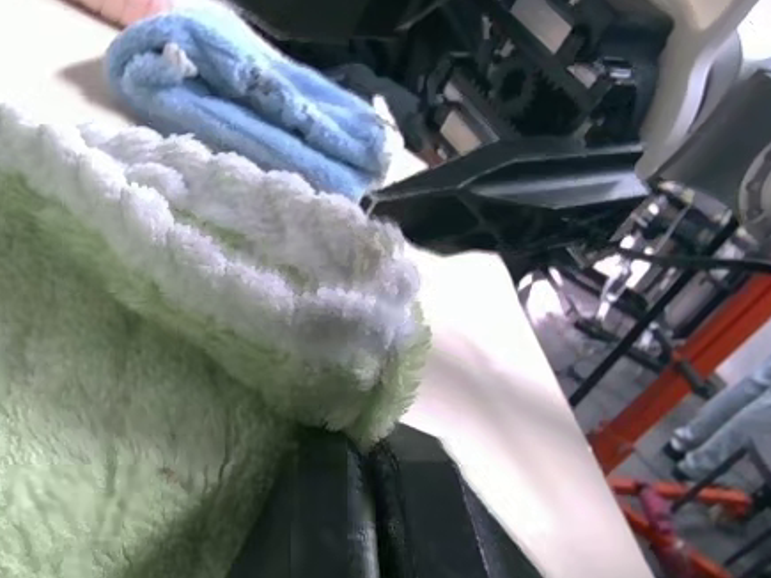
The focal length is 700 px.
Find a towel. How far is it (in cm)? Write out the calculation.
Pixel: (190, 70)
Opposite edges: (123, 33), (388, 166)
Apparent size = √((388 - 123)² + (166 - 33)²) = 297 px
Real size ≈ 14.4 cm
Distance = focal length × real size / apparent size = 700 × 14.4 / 297 = 33.9 cm
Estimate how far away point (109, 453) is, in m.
0.08
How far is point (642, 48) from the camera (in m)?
0.15
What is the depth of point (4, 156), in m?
0.09
